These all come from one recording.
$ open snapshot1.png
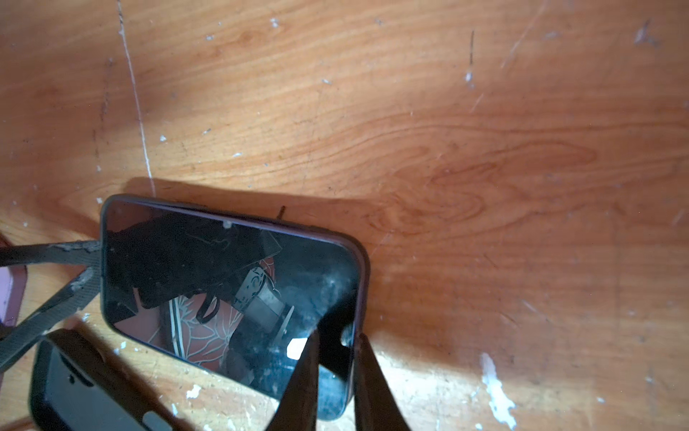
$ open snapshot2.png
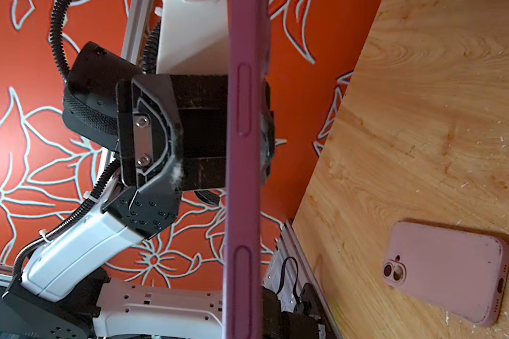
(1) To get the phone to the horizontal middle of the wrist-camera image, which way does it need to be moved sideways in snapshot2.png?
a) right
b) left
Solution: b
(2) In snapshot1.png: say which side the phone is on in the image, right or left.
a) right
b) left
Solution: b
